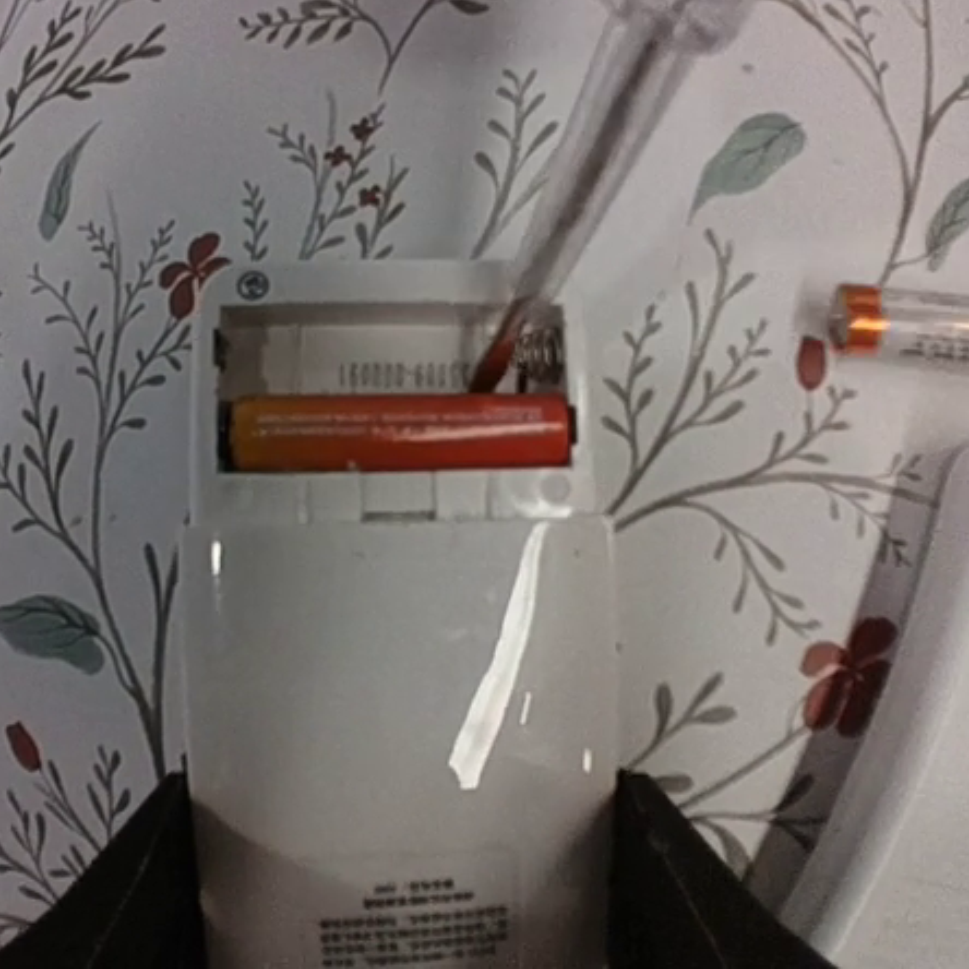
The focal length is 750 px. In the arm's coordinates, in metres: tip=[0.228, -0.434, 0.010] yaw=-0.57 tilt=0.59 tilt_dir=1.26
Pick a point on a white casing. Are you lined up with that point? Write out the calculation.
White casing: at (402, 642)
Spot straight below the gripper: (407, 811)
Gap right in the picture ≈ 0.001 m
Gap up in the picture ≈ 0.026 m
Picture right, in the arm's axes = (cos(yaw), sin(yaw)) = (cos(-0.57), sin(-0.57)) = (0.842, -0.540)
Picture up, in the arm's axes = (-sin(yaw), cos(yaw)) = (0.540, 0.842)
Move = gap right · picture right + gap up · picture up = 0.001 · (0.842, -0.540) + 0.026 · (0.540, 0.842) = (0.015, 0.021) m
Target = tip + move = (0.228, -0.434) + (0.015, 0.021) = (0.243, -0.413) m
Length of the move = √(0.015² + 0.021²) = 0.026 m
Lined up (within 0.02 m)? 0.026 ≥ 0.02, so no
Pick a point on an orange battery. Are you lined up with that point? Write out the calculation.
Orange battery: at (276, 433)
Spot straight below the gripper: (407, 811)
Gap right in the picture ≈ -0.014 m
Gap up in the picture ≈ 0.051 m
Picture right, in the arm's axes = (cos(yaw), sin(yaw)) = (cos(-0.57), sin(-0.57)) = (0.842, -0.540)
Picture up, in the arm's axes = (-sin(yaw), cos(yaw)) = (0.540, 0.842)
Move = gap right · picture right + gap up · picture up = -0.014 · (0.842, -0.540) + 0.051 · (0.540, 0.842) = (0.016, 0.051) m
Target = tip + move = (0.228, -0.434) + (0.016, 0.051) = (0.244, -0.383) m
Length of the move = √(0.016² + 0.051²) = 0.053 m
Lined up (within 0.02 m)? 0.053 ≥ 0.02, so no
